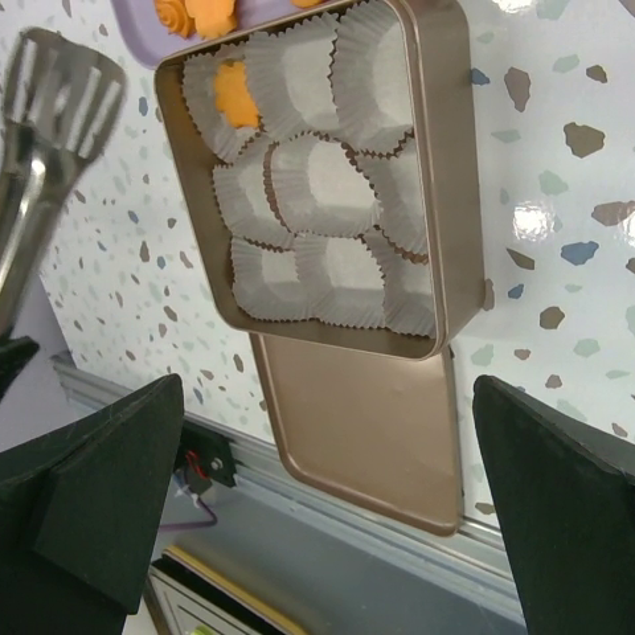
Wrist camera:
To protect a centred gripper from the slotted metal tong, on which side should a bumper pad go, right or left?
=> left
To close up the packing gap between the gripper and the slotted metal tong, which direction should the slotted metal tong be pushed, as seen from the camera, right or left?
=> right
